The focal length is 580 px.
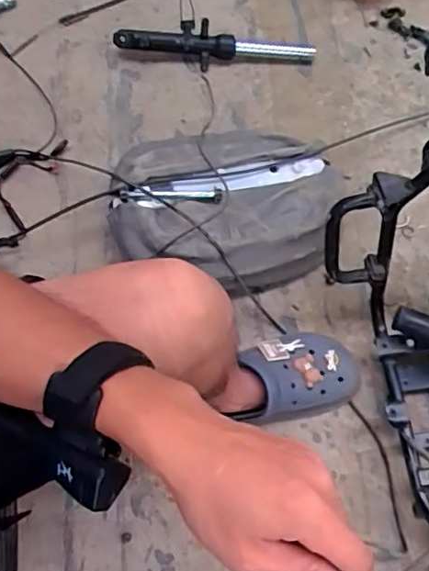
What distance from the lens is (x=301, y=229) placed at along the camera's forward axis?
85.3 centimetres

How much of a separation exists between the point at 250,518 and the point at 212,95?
80.2cm

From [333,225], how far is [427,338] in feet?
0.709

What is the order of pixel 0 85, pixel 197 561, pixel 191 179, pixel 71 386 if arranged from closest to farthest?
pixel 71 386 < pixel 197 561 < pixel 191 179 < pixel 0 85

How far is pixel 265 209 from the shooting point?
0.840 m

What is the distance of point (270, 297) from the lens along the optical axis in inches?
34.64

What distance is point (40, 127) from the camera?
3.056 ft

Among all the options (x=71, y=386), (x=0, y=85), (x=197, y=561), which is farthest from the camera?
(x=0, y=85)

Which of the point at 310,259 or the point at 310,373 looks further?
the point at 310,259

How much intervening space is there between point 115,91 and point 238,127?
0.698 feet

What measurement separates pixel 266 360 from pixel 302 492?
1.594ft

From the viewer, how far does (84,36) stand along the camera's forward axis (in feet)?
3.204

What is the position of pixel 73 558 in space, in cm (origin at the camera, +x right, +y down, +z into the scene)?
(-18.2, 35.3, 75.9)

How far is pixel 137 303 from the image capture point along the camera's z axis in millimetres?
405

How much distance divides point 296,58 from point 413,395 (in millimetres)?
574

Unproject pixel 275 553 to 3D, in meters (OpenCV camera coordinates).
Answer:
(0.031, 0.139, 0.308)

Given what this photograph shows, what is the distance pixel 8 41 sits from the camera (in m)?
0.980

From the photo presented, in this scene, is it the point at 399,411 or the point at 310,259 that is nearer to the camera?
the point at 399,411

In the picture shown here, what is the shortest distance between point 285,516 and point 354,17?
0.967 meters

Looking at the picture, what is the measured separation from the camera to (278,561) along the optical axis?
308mm

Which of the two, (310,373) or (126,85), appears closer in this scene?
(310,373)

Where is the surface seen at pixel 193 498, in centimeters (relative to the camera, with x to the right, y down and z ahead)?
(-1.1, 11.4, 31.5)

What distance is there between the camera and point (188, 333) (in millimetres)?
416
